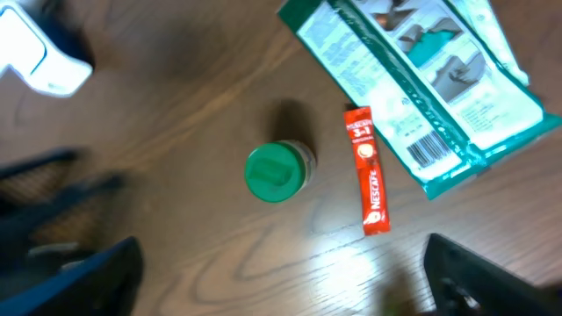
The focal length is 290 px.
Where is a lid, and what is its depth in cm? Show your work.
Position in the image: (276, 169)
Opposite edges: (245, 172), (305, 172)
Size in pixels = 305 - 245 = 60 px
Actual size: about 6.7 cm
Depth = focal length * actual size / size in pixels = 290 * 6.7 / 60 = 32.4 cm
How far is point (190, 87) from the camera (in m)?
0.430
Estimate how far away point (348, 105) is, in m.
0.356
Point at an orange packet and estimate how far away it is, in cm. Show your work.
Position in the image: (360, 126)
Opposite edges: (356, 109), (378, 233)
Size in pixels = sqrt((378 - 356)^2 + (233 - 109)^2) = 126 px
Actual size: about 15.4 cm
Depth = focal length * actual size / size in pixels = 290 * 15.4 / 126 = 35.4 cm
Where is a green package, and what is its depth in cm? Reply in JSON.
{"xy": [400, 51], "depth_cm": 30.3}
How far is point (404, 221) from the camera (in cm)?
34.6
